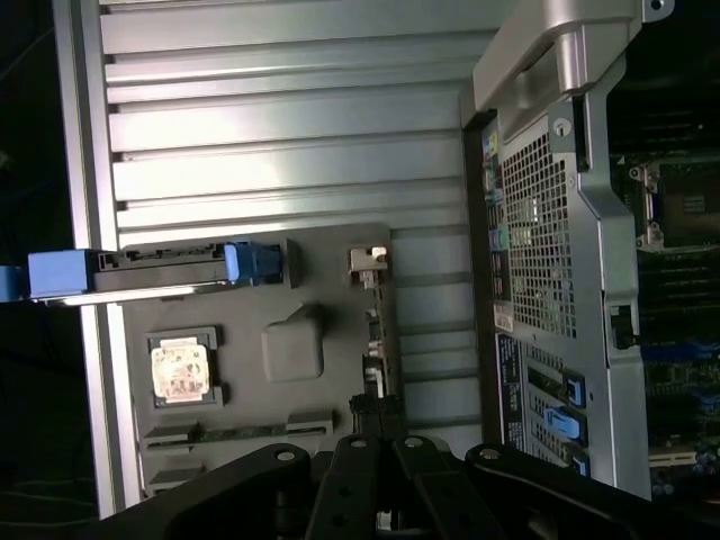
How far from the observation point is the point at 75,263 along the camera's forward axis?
201 mm

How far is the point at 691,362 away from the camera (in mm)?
351

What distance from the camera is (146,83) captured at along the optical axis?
1.176 feet

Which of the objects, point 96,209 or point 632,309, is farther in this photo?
point 96,209

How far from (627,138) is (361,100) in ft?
0.694

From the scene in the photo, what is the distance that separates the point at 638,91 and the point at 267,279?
320 millimetres

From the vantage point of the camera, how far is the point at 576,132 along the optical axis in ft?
0.695

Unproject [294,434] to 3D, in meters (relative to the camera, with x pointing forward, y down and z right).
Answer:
(0.331, 0.119, -0.048)

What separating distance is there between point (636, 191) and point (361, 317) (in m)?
0.239

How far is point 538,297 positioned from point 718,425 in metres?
0.228

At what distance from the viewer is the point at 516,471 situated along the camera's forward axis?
9.6cm

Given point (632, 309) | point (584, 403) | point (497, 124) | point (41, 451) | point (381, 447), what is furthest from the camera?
point (41, 451)

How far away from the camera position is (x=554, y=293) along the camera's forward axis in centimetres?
24.6

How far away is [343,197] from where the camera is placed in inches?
14.25

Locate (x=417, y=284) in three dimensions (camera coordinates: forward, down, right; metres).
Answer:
(0.364, 0.007, 0.048)

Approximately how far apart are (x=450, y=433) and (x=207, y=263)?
25.6 centimetres

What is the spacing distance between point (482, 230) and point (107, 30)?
34.4 centimetres

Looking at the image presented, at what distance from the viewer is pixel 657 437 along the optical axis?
35.0cm

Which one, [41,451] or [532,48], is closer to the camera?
[532,48]

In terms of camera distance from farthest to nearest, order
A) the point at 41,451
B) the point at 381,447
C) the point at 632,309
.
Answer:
the point at 41,451 > the point at 632,309 > the point at 381,447

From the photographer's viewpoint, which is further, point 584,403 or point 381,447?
point 584,403

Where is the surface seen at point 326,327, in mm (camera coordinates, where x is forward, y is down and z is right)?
(360, 42, -26)

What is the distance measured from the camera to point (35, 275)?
0.660 feet
